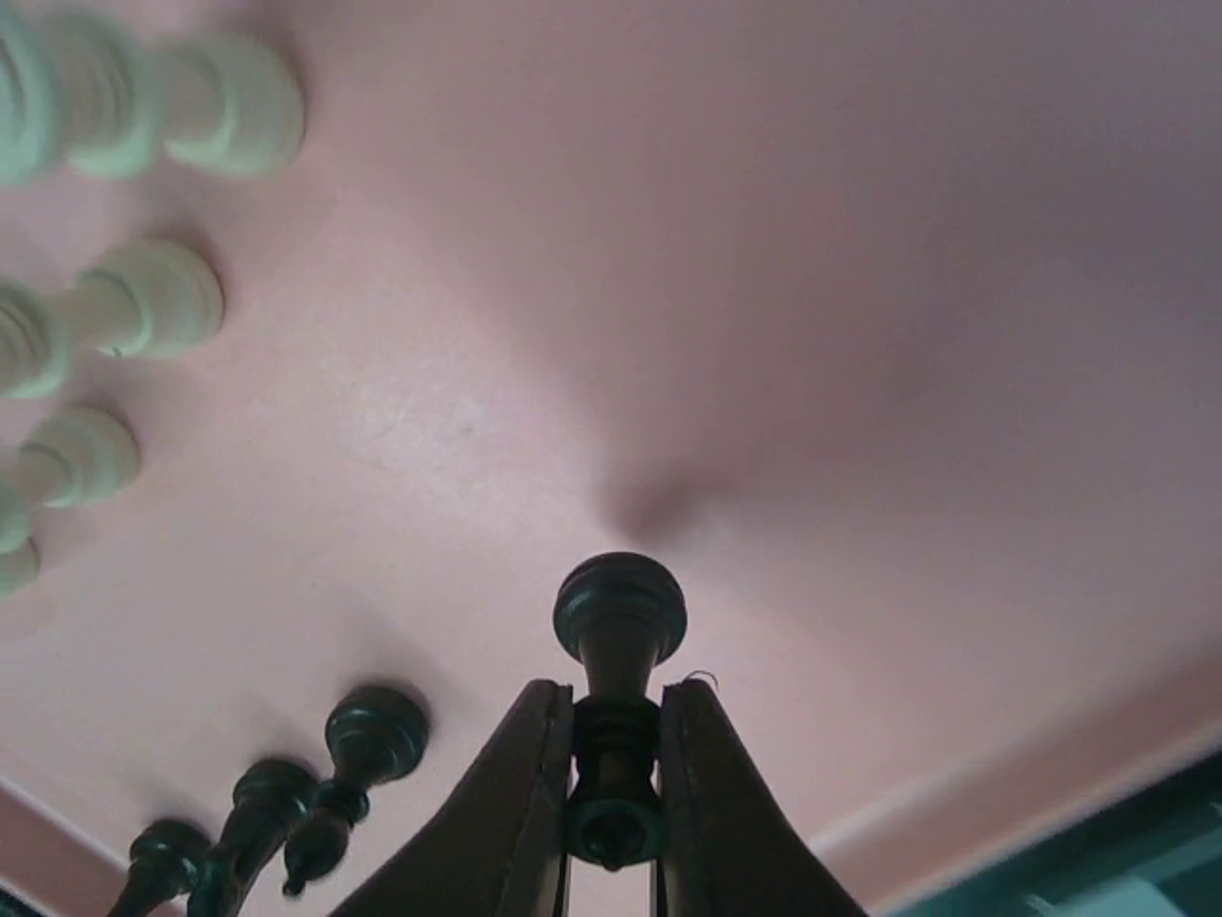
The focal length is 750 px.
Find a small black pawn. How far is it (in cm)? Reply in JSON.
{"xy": [375, 726], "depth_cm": 13.6}
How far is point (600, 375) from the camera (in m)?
0.113
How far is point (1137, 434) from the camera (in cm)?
10.6
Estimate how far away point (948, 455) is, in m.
0.111
